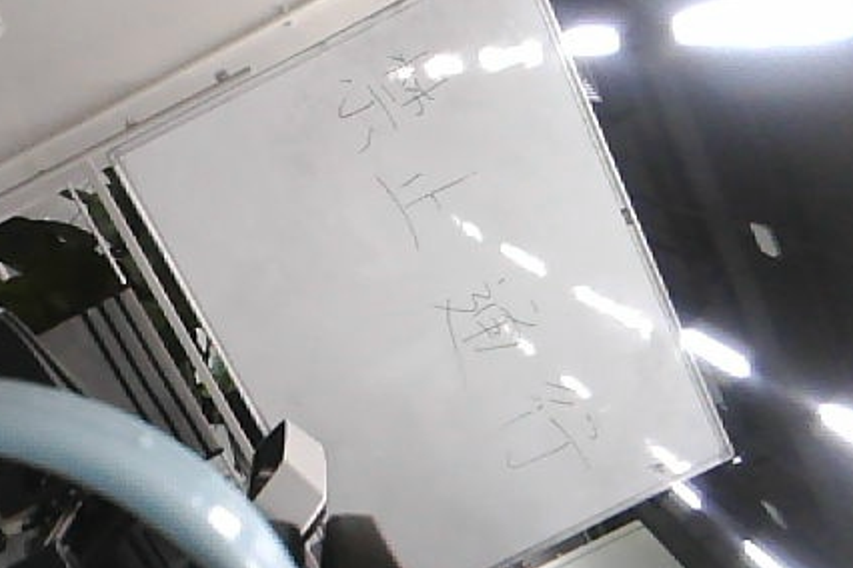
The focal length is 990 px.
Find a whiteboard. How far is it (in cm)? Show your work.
Pixel: (399, 235)
Edge pixels: (316, 47), (561, 537)
Size in the image = sqrt((561 - 316)**2 + (537 - 47)**2) = 548 px
Physical size ~ 114.7 cm
Depth = focal length * physical size / size in the image = 990 * 114.7 / 548 = 207.2 cm
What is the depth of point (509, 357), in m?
2.052
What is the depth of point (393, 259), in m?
1.984
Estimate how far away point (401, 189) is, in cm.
195.5
